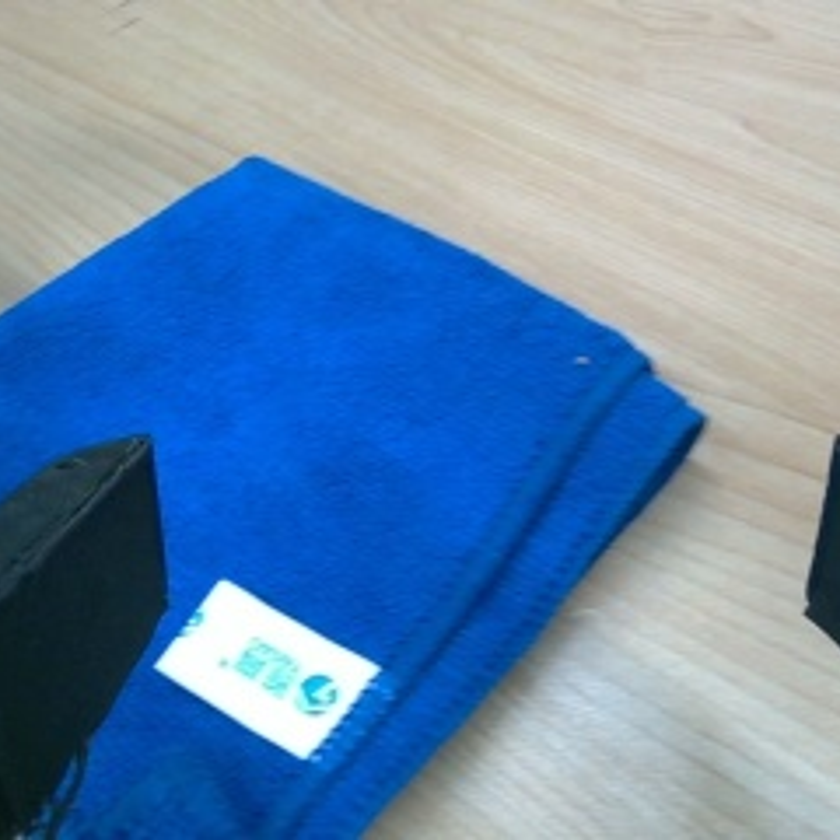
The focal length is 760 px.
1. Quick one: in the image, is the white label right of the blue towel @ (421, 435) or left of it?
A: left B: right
A
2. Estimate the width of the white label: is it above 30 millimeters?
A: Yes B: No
B
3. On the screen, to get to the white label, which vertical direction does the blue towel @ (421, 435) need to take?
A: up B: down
B
